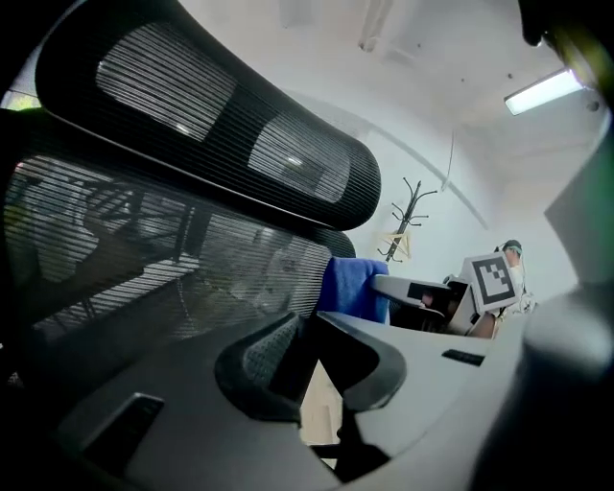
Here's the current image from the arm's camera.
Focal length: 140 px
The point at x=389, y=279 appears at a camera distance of 18 cm.
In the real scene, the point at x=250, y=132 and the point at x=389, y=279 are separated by 23 cm, point to point.
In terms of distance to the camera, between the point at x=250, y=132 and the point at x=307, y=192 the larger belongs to the point at x=307, y=192.
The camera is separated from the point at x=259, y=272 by 17 cm.
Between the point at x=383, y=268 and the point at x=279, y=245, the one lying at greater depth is the point at x=383, y=268.
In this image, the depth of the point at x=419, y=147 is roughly 114 cm.
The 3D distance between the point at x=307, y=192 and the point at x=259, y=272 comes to 11 cm.
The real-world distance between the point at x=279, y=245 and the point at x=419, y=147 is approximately 187 cm.
